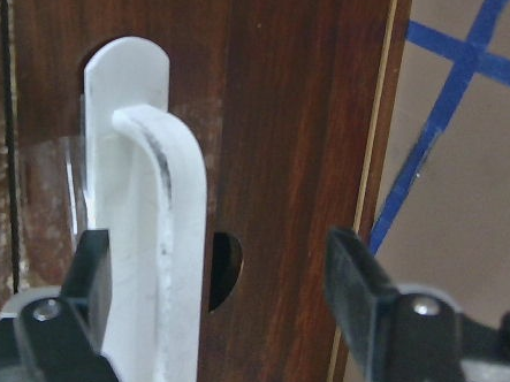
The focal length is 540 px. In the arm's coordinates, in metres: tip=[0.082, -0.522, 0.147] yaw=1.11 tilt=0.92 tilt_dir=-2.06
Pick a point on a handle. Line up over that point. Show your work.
Handle: at (147, 224)
Spot straight below the gripper: (216, 248)
Error right in the picture ≈ -0.031 m
Error up in the picture ≈ -0.002 m
Picture right, in the arm's axes = (cos(yaw), sin(yaw)) = (cos(1.11), sin(1.11)) = (0.445, 0.896)
Picture up, in the arm's axes = (-sin(yaw), cos(yaw)) = (-0.896, 0.445)
Move = error right × picture right + error up × picture up = -0.031 × (0.445, 0.896) + (-0.002) × (-0.896, 0.445) = (-0.012, -0.029) m
Target = tip + move = (0.082, -0.522) + (-0.012, -0.029) = (0.070, -0.551) m
Distance to move = √((-0.012)² + (-0.029)²) = 0.031 m
Lined up already (within 0.02 m)? 0.031 ≥ 0.02, so no
